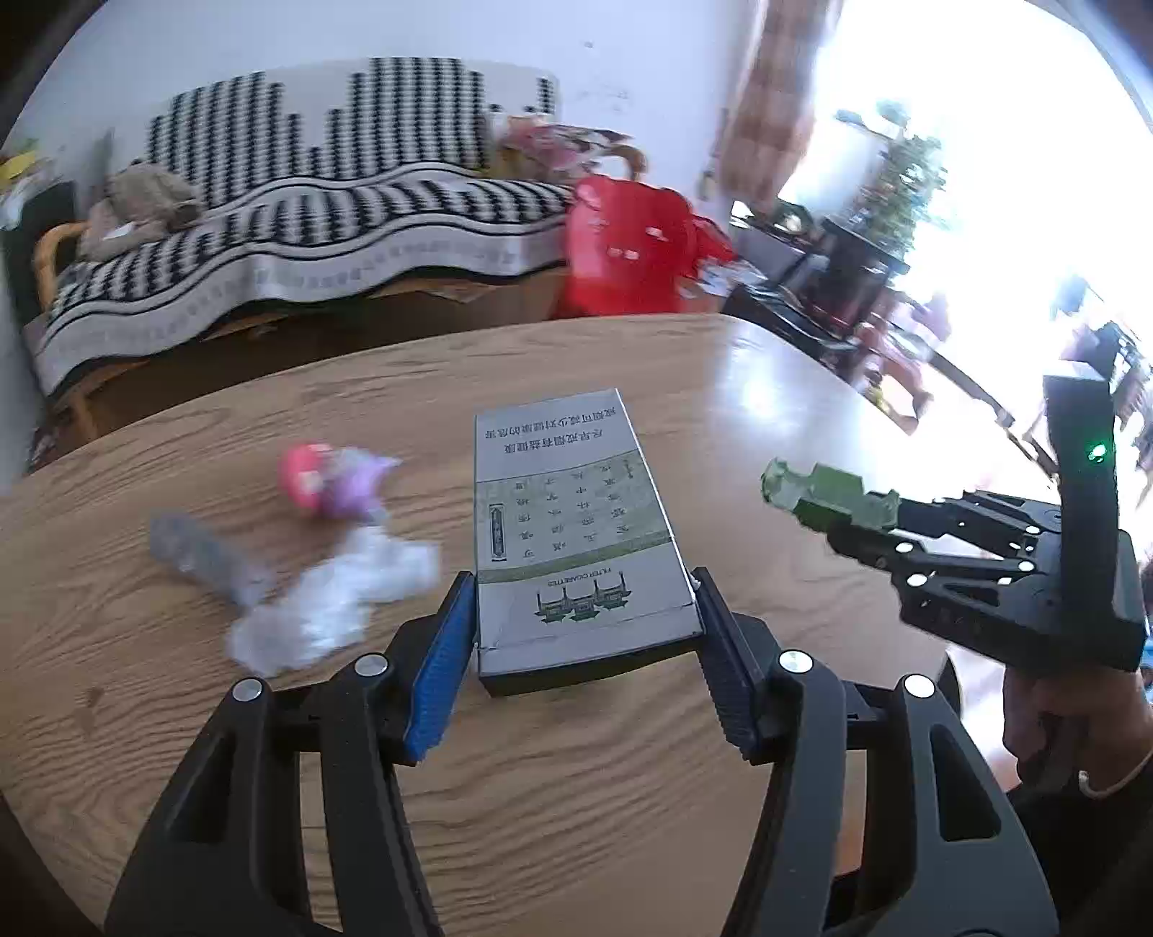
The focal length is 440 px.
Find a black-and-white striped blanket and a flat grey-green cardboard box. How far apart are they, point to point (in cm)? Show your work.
Black-and-white striped blanket: pixel (325, 210), depth ≈ 74.3 cm
Flat grey-green cardboard box: pixel (577, 534), depth ≈ 12.2 cm
Gap across the image ≈ 81.3 cm
Depth gap = 74.3 − 12.2 = 62.1 cm
Straight-line distance = √(gap across the image² + depth gap²) = √(81.3² + 62.1²) = 102.3 cm
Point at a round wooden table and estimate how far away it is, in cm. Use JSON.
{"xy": [649, 793], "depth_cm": 17.7}
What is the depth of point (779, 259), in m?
2.28
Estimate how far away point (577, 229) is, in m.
0.96
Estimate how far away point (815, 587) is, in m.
0.29
